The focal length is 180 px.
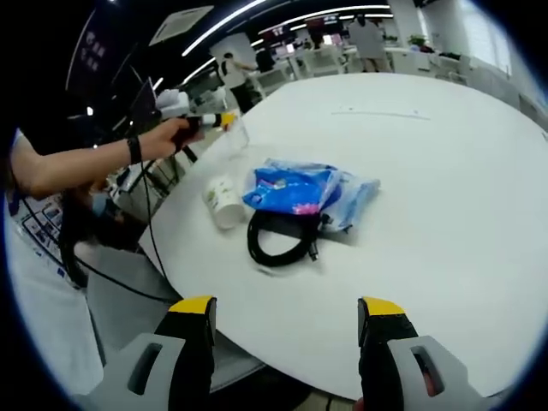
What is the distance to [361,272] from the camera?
19.5cm

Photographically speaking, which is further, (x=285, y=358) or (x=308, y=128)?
(x=308, y=128)

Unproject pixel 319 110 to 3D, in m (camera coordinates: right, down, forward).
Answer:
(0.121, -0.328, 0.504)

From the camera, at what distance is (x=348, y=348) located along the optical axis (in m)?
0.147

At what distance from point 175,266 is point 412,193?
0.453 metres

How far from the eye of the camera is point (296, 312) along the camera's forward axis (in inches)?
7.70

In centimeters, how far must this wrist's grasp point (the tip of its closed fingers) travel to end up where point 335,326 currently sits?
9.5

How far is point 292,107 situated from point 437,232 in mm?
632

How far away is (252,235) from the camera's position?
0.264 meters

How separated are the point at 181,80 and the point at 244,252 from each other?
567.2cm

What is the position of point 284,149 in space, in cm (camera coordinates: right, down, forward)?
(0.7, -15.7, 42.3)

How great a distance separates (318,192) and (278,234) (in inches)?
3.49

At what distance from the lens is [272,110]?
0.668m

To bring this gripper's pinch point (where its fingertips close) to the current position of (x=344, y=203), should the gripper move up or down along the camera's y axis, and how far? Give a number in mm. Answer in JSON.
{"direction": "up", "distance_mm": 70}

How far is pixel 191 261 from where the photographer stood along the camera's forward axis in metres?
0.313

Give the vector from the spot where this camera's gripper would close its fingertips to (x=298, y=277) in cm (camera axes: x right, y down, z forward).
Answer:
(1.0, 2.7, 9.5)

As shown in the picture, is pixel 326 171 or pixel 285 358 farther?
pixel 326 171

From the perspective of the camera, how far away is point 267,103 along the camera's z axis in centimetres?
78.3

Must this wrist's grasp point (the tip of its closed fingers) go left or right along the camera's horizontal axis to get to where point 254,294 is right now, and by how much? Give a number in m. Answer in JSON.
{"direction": "left", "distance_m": 0.048}

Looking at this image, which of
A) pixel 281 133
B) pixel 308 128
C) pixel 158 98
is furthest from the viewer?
pixel 281 133

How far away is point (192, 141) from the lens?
379 millimetres

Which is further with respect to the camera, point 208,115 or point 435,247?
point 208,115

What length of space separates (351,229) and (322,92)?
675 mm

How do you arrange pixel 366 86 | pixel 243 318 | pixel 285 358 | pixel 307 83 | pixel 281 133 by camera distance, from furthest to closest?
pixel 307 83, pixel 366 86, pixel 281 133, pixel 243 318, pixel 285 358

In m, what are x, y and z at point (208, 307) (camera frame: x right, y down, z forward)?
(-0.042, 0.054, 0.088)

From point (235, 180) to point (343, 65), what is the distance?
270.8cm

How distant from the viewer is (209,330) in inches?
2.99
